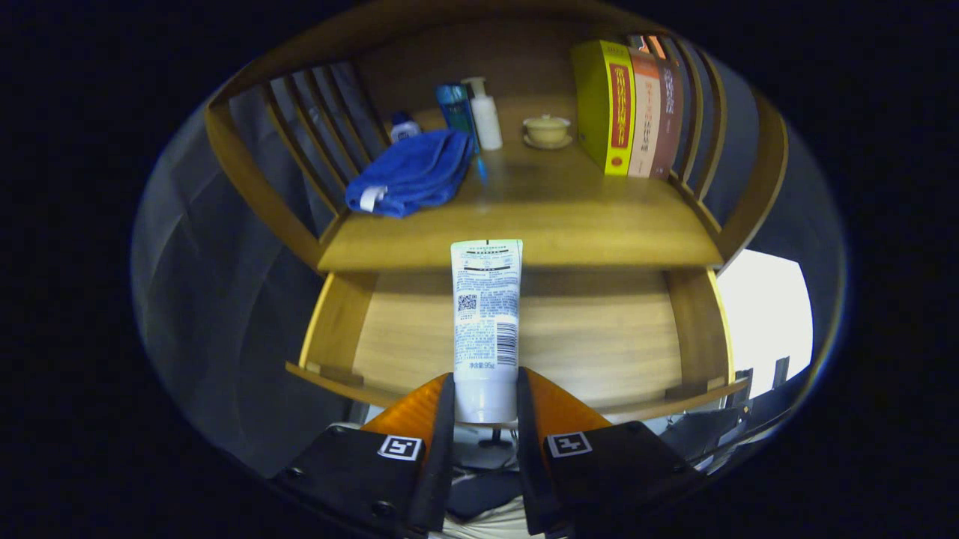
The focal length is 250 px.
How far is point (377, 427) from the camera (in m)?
0.076
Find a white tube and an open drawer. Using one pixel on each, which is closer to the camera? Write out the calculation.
White tube: at (485, 321), depth ~ 13.9 cm
Open drawer: at (599, 336), depth ~ 30.5 cm
Compare the depths: 13.9 < 30.5
Answer: white tube
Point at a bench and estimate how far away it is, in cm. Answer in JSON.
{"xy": [525, 224], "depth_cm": 28.5}
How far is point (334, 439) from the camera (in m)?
0.054
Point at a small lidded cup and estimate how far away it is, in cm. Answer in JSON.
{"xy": [547, 129], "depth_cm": 35.9}
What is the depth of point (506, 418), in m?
0.111
